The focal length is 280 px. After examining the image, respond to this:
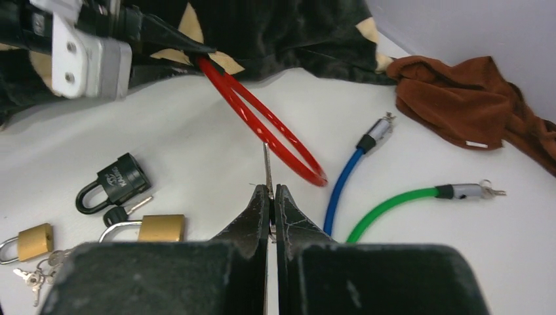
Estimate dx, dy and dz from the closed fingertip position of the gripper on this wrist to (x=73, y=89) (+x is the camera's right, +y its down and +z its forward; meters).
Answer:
(-0.133, -0.062, 0.037)

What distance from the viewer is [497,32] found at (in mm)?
434

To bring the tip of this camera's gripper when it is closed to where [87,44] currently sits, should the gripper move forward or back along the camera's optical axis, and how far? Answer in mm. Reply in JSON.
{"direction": "forward", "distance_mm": 29}

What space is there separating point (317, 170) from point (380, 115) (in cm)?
15.8

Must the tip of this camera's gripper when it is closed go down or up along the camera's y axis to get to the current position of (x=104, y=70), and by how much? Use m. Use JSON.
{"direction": "up", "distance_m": 0.075}

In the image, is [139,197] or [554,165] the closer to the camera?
[139,197]

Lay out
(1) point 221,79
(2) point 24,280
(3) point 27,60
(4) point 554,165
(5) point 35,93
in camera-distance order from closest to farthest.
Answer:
(1) point 221,79 → (2) point 24,280 → (3) point 27,60 → (5) point 35,93 → (4) point 554,165

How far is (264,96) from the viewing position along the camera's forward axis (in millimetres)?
467

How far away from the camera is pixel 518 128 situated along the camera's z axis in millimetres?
439

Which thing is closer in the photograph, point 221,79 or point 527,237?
point 221,79

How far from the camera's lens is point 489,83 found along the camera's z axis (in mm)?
453

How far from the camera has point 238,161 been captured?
1.341 feet

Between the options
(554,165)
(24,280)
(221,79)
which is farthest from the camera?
(554,165)

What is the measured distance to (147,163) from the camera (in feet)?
1.314

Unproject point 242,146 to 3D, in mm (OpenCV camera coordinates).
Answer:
(-50, -18, 422)

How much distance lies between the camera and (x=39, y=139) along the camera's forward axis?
41.0 cm

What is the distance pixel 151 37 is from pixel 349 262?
0.912ft

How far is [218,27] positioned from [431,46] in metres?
0.392

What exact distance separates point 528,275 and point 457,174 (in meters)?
0.148

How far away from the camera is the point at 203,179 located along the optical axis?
0.394 m

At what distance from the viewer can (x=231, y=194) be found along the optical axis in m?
0.385

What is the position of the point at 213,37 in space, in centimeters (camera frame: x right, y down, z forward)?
(-9.5, -18.2, 42.5)

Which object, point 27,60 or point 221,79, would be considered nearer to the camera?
point 221,79

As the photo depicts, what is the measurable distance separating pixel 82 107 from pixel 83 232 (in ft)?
0.661

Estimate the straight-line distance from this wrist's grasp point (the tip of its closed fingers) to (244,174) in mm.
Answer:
255

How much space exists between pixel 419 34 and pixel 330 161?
0.328m

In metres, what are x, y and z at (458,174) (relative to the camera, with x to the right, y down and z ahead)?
(0.270, 0.023, 0.417)
